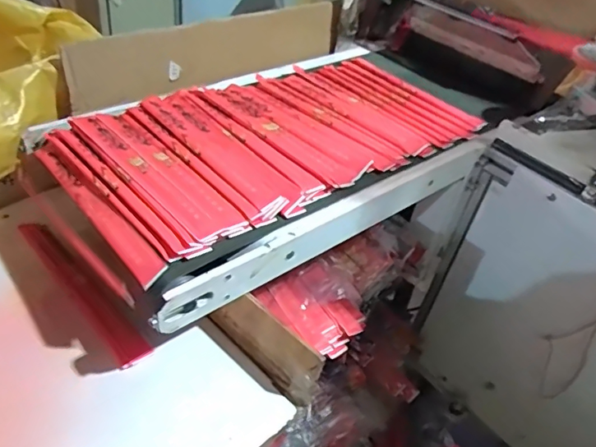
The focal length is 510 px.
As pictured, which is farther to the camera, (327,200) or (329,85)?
(329,85)

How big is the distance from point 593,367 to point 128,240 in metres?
0.691

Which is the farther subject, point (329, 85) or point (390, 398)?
point (390, 398)

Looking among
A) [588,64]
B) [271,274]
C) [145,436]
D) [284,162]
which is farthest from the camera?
[588,64]

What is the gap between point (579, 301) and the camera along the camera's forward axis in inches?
29.45

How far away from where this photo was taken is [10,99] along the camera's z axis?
0.640 m

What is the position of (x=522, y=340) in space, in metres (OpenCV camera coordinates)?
(0.363, 0.190, 0.840)

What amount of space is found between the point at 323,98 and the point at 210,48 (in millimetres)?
192

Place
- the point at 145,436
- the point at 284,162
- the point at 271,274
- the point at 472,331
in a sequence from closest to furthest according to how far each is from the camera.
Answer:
1. the point at 145,436
2. the point at 271,274
3. the point at 284,162
4. the point at 472,331

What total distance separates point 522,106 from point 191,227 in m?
0.623

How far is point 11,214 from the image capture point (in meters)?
0.723

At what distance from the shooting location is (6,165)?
2.155 ft

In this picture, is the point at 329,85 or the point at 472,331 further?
the point at 472,331

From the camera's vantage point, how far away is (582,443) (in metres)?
0.827

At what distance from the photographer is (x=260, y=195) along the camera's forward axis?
583 mm

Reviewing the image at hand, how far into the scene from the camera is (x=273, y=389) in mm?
546

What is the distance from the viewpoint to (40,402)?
20.15 inches

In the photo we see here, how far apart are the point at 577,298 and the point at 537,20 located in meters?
0.508

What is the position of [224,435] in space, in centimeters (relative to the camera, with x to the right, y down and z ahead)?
(-7.4, 21.3, 50.3)

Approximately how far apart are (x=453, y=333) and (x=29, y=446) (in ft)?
2.438

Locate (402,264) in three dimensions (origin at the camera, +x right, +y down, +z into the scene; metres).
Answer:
(0.171, 0.067, 0.840)

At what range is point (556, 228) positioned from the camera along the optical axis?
2.424 ft

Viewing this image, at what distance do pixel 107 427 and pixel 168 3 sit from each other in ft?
3.833
